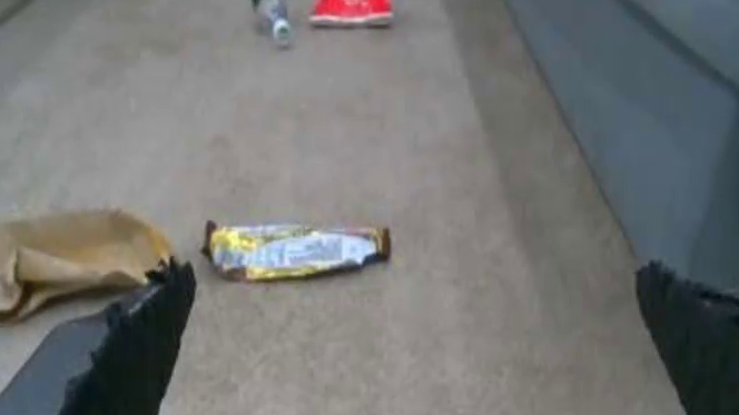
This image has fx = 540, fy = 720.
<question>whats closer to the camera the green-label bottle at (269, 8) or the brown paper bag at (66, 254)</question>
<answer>That would be the brown paper bag.</answer>
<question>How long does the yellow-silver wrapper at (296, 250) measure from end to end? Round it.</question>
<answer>close to 8 in</answer>
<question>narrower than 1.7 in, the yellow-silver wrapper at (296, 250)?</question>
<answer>no</answer>
